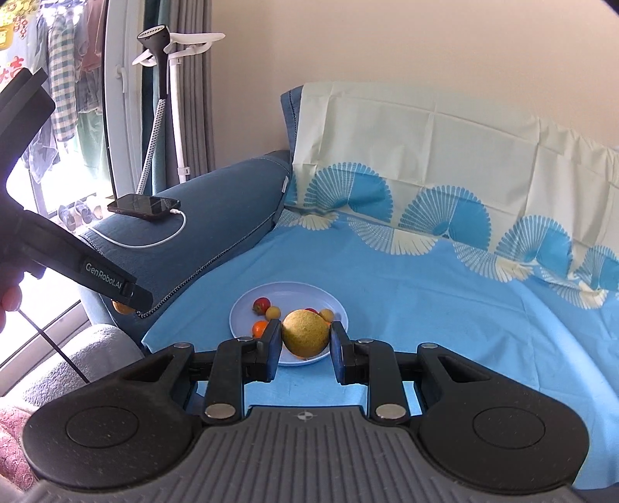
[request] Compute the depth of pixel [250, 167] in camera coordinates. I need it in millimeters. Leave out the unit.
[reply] 751
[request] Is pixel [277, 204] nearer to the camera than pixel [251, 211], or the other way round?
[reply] pixel [251, 211]
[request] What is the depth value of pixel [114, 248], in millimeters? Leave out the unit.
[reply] 377
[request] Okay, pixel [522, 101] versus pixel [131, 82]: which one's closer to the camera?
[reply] pixel [522, 101]
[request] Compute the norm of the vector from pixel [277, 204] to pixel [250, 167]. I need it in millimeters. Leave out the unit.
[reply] 128
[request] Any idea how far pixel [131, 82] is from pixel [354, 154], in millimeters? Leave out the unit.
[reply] 902
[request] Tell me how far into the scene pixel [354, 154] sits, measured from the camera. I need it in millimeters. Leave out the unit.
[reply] 738
